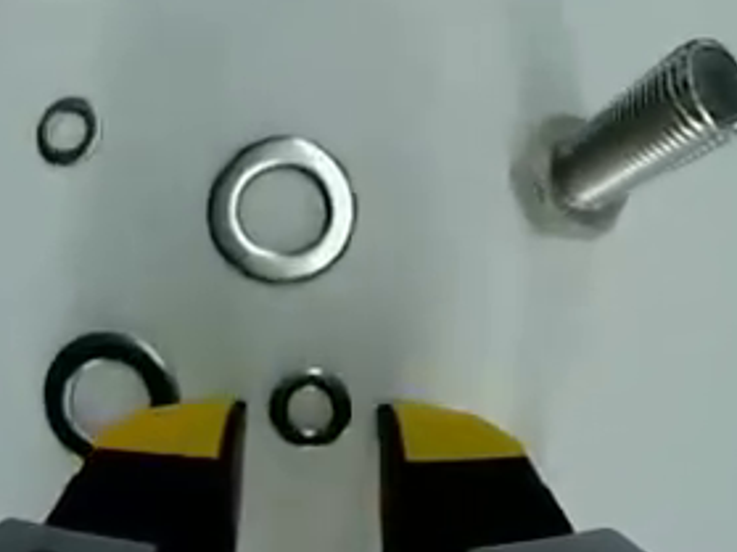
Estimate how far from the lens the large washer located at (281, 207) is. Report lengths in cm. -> roughly 13.1 cm
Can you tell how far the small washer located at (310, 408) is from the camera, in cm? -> roughly 12.9 cm
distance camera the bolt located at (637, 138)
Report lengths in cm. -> roughly 9.5 cm
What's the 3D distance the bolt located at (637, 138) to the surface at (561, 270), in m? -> roughly 0.050 m
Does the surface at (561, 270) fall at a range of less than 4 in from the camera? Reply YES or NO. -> NO
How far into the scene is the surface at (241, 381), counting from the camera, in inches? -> roughly 5.0 in
